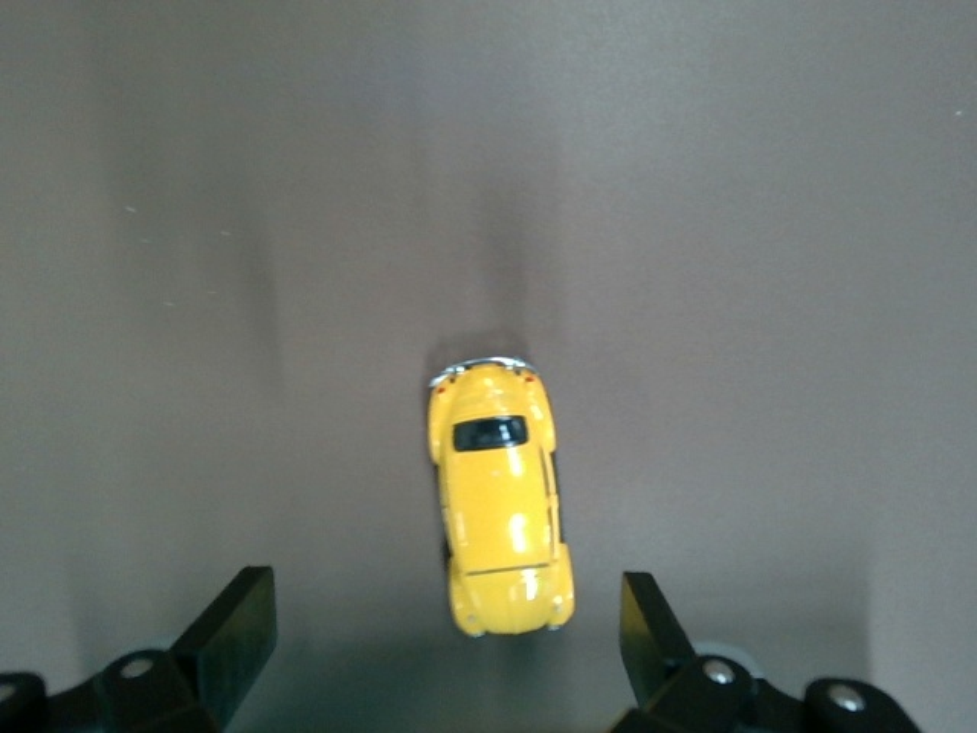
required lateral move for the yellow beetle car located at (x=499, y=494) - right
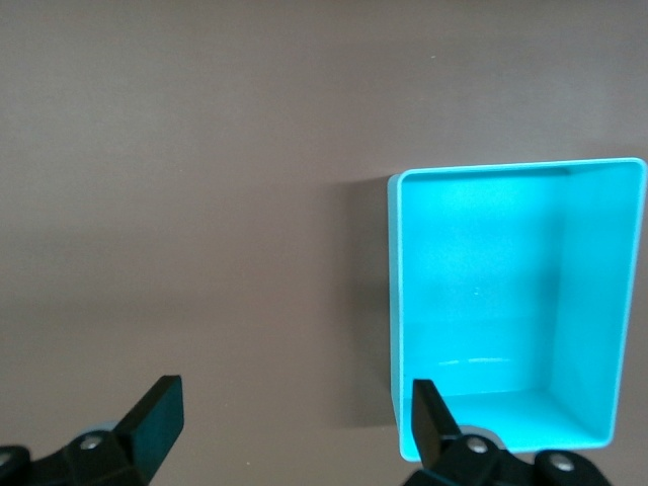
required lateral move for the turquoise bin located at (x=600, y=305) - right
